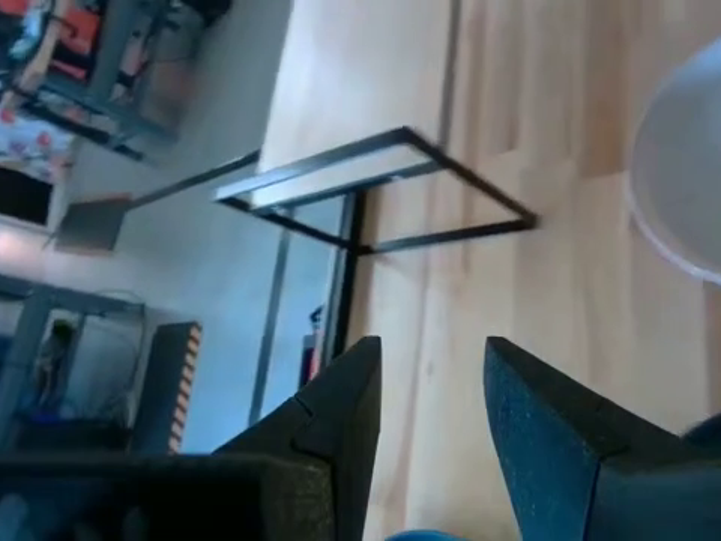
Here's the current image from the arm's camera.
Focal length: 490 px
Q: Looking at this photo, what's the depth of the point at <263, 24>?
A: That's 308.4 centimetres.
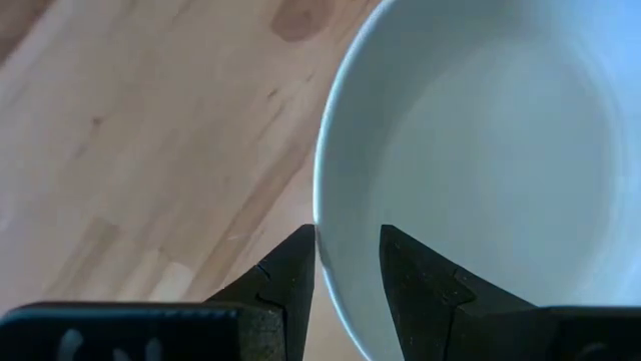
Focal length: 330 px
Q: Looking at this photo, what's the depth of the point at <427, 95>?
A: That's 13.9 centimetres.
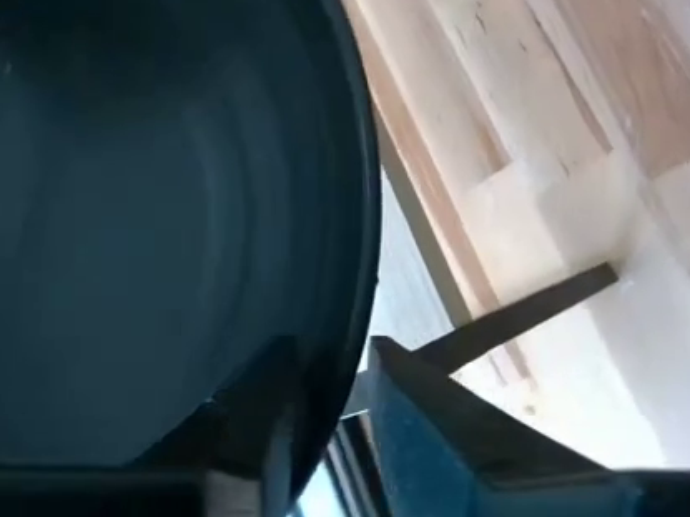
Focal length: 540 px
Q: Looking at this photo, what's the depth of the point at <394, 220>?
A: That's 18.7 centimetres.
